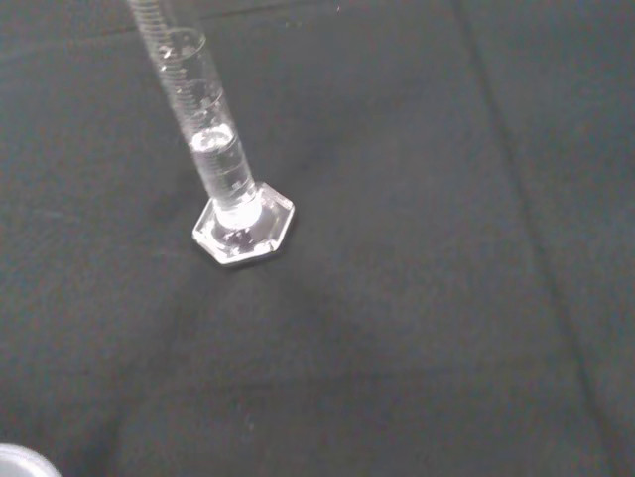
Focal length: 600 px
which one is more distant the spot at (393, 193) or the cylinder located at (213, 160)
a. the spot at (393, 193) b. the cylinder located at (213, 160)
a
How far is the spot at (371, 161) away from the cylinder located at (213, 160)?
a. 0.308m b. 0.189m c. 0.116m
c
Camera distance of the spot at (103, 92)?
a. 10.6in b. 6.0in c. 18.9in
c
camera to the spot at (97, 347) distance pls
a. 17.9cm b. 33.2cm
b
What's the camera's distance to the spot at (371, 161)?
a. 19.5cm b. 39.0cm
b
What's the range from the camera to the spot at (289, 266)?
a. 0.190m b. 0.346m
b
